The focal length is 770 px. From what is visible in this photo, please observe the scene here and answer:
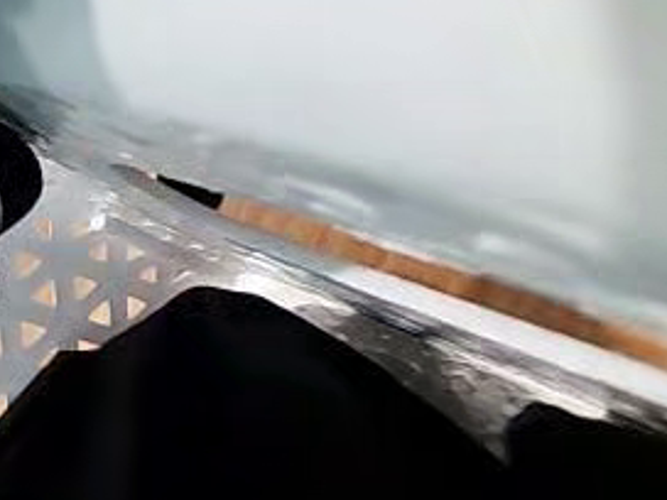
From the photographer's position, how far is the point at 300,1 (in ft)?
0.204

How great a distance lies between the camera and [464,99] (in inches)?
2.30

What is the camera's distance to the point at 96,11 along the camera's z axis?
0.070m

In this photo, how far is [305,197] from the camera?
0.087 m

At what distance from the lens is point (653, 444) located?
107 mm

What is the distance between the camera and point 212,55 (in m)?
0.068

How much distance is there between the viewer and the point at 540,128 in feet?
0.191

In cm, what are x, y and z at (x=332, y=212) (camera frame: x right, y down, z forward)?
(0.0, -0.4, 8.9)

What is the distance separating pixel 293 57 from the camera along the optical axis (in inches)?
2.46

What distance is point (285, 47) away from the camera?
0.063 meters

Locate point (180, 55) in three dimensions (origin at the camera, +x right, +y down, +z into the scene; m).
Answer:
(-0.014, -0.018, 0.070)

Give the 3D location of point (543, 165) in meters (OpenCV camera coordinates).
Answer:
(0.014, -0.006, 0.060)

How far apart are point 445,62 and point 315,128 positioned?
13 millimetres

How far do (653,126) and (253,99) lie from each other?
0.098ft
